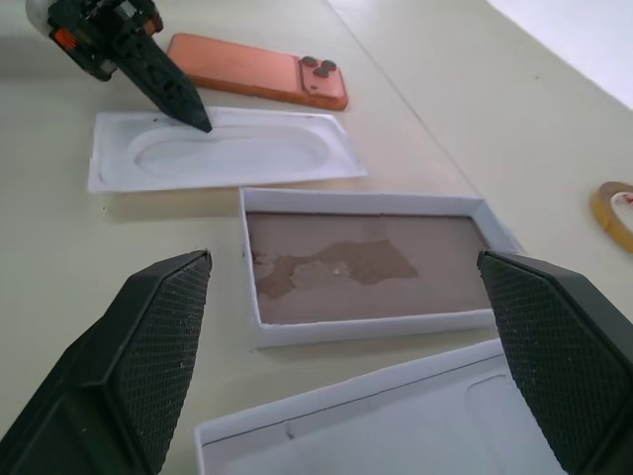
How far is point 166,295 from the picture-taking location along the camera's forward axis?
7.3cm

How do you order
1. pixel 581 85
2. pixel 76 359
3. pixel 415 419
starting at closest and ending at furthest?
pixel 76 359, pixel 415 419, pixel 581 85

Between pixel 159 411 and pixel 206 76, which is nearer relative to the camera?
pixel 159 411

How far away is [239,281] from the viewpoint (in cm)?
21.3

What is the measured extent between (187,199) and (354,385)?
14.8cm

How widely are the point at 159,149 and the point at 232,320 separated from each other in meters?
0.14

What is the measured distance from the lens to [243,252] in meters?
0.22

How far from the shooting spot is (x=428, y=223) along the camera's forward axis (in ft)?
0.92

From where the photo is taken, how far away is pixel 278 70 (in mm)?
365

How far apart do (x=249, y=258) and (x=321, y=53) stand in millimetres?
314

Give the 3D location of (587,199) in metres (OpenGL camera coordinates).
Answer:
(0.252, 0.035, -0.352)

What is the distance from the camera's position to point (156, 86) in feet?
0.84

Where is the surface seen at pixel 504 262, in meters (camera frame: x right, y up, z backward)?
(0.044, -0.006, -0.089)

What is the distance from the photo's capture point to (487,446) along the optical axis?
17.7cm

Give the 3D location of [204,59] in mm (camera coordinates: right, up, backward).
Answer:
(-96, 159, -347)

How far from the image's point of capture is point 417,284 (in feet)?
0.78

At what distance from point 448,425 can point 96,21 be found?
11.58 inches

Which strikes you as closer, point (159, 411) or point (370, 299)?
point (159, 411)

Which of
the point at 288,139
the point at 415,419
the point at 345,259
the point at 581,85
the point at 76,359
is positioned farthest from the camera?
the point at 581,85

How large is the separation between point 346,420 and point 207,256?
114 millimetres

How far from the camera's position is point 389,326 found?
20.5 cm

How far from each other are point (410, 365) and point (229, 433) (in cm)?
9.1

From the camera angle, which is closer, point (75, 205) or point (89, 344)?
point (89, 344)
